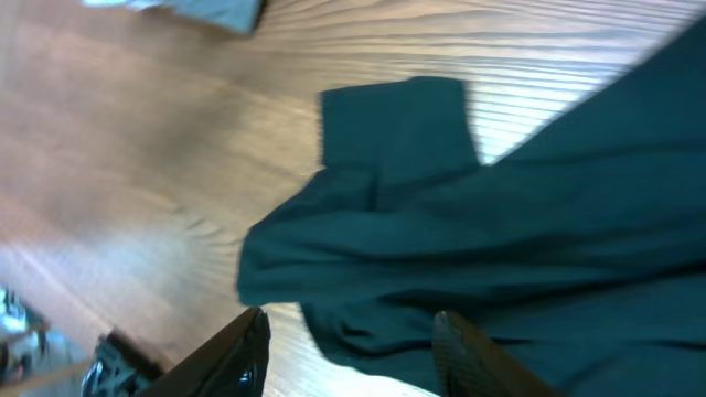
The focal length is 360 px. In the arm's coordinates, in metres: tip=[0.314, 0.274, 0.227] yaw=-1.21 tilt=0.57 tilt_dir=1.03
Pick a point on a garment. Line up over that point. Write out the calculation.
Garment: pixel (545, 243)
Spot straight below the gripper: (450, 241)
Error right in the picture ~ 0.073 m
Error up in the picture ~ 0.001 m
Picture right, in the arm's axes = (cos(yaw), sin(yaw)) = (cos(-1.21), sin(-1.21)) = (0.353, -0.936)
Picture up, in the arm's axes = (-sin(yaw), cos(yaw)) = (0.936, 0.353)
Move = error right * picture right + error up * picture up = 0.073 * (0.353, -0.936) + 0.001 * (0.936, 0.353) = (0.027, -0.068) m
Target = tip + move = (0.314, 0.274) + (0.027, -0.068) = (0.341, 0.206) m
Distance to move = sqrt(0.027**2 + (-0.068)**2) = 0.073 m
Lined up before the move (within 0.02 m)? 0.073 >= 0.02, so no
